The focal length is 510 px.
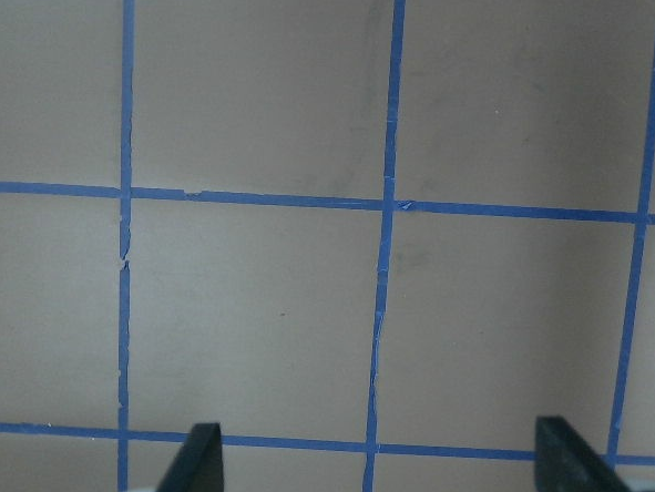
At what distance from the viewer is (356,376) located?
0.497 metres

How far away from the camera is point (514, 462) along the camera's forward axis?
19.82 inches

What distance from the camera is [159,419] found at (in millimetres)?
506

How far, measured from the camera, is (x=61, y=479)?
1.689ft

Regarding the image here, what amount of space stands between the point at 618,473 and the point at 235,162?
0.482 metres

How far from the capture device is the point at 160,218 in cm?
48.3

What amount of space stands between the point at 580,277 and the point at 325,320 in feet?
0.801

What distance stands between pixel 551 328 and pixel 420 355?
5.00 inches

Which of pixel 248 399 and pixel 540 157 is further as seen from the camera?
pixel 248 399

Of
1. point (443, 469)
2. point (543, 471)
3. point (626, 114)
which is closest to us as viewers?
point (543, 471)

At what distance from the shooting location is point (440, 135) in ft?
1.536

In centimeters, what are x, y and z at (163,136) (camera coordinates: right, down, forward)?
(-15.0, -10.0, 47.4)

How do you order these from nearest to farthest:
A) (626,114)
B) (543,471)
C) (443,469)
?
1. (543,471)
2. (626,114)
3. (443,469)

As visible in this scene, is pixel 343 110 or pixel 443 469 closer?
pixel 343 110

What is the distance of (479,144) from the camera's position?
1.537 ft

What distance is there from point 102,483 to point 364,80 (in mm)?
467

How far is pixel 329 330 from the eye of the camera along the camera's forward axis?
1.614 ft

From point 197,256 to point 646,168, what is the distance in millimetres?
424

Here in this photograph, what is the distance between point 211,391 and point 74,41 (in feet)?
1.138

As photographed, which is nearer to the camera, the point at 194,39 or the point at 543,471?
the point at 543,471

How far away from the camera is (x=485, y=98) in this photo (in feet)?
1.520

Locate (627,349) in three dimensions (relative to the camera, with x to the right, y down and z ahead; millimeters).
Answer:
(288, 100, 488)

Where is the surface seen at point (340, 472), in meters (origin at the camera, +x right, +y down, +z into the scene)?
(0.013, 0.225, 0.509)
